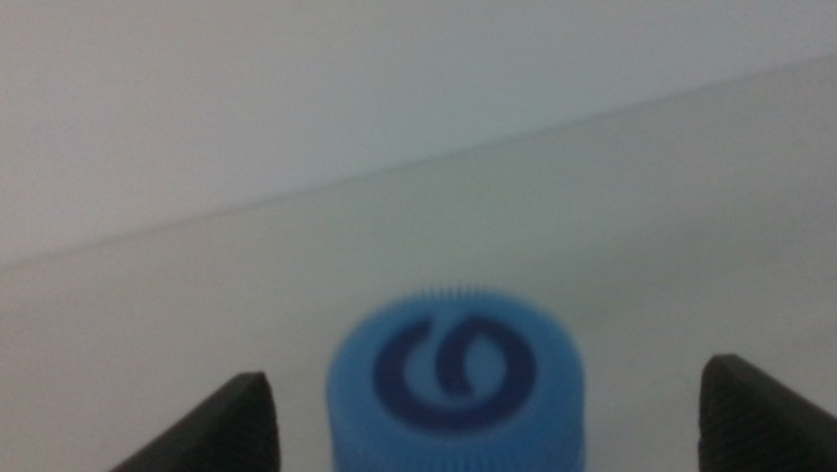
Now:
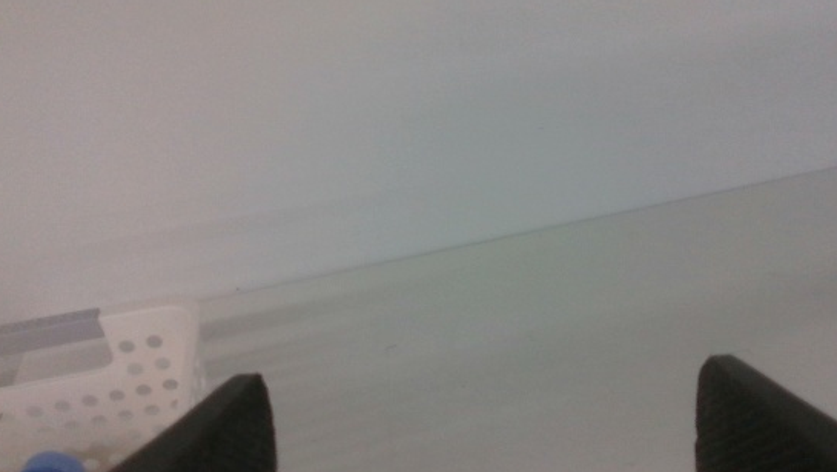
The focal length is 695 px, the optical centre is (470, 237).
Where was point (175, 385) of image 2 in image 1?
out of view
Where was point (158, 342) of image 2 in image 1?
out of view
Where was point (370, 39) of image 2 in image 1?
out of view
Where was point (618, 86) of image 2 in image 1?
out of view
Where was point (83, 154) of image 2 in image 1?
out of view
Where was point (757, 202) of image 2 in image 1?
[640, 139]
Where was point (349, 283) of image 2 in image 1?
out of view
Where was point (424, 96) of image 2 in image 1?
out of view
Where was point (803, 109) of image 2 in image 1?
[701, 0]
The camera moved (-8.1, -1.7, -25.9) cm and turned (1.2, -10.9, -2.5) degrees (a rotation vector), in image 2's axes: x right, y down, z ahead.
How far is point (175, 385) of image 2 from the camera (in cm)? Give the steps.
In image 1: out of view, so can't triangulate
Depth ≈ 42.3 cm
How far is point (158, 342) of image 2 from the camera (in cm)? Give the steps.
In image 1: out of view, so can't triangulate
Depth ≈ 40.9 cm
